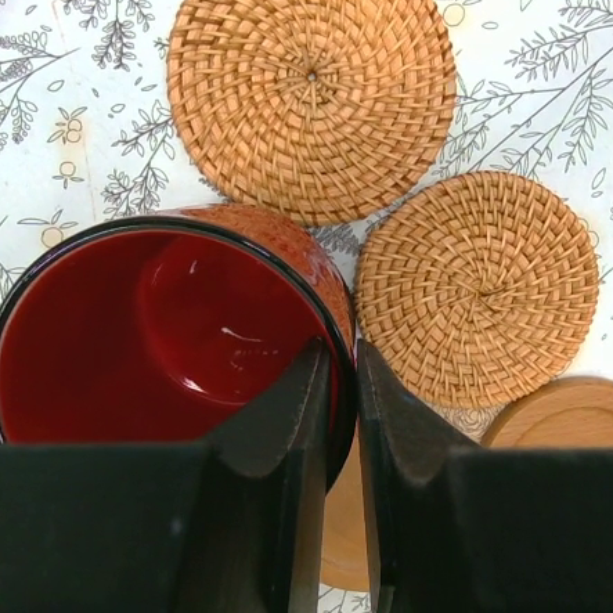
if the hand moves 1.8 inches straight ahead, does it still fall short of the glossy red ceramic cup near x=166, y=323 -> No
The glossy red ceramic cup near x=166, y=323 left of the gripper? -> Yes
